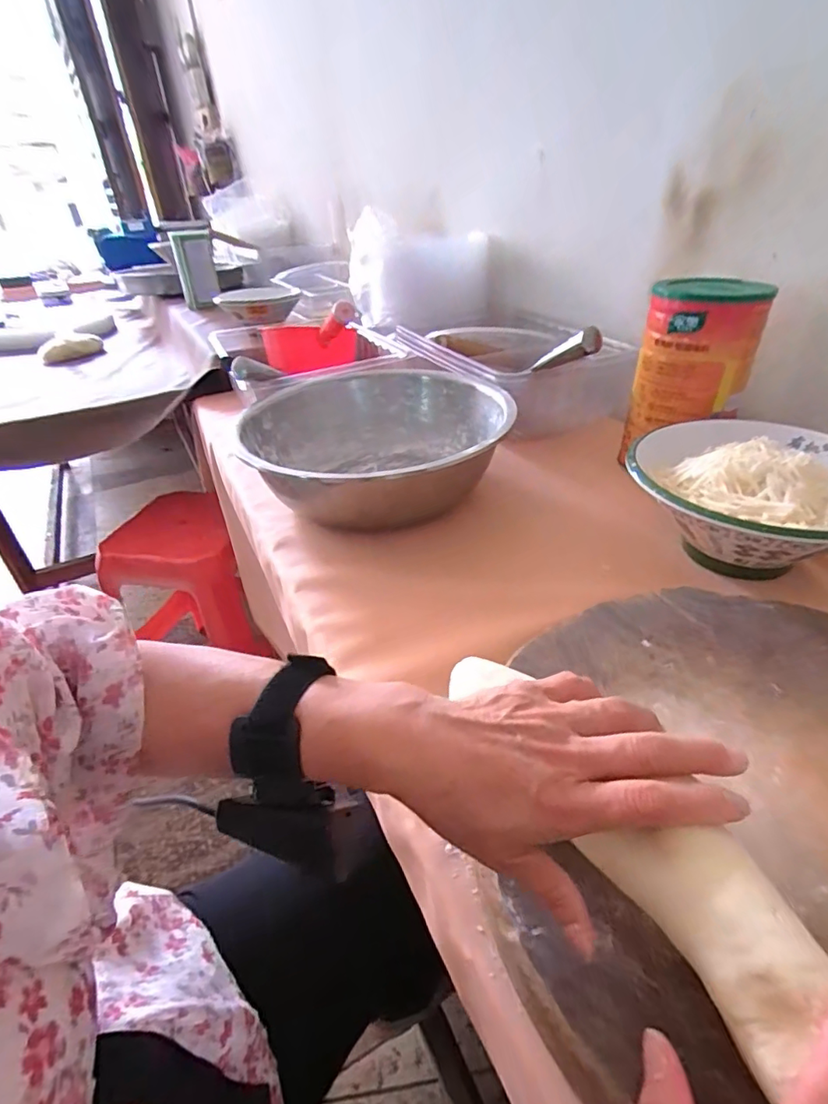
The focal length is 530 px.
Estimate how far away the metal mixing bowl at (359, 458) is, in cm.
67.9
